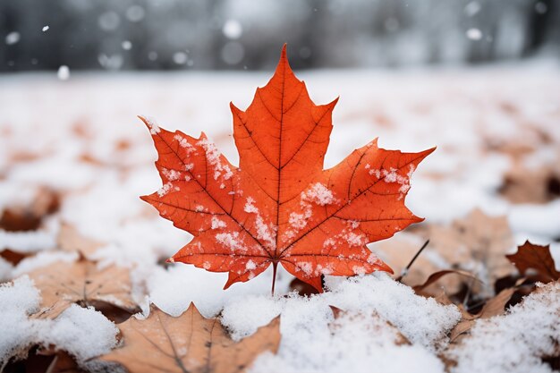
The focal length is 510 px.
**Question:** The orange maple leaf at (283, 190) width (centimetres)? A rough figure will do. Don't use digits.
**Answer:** Ten centimetres

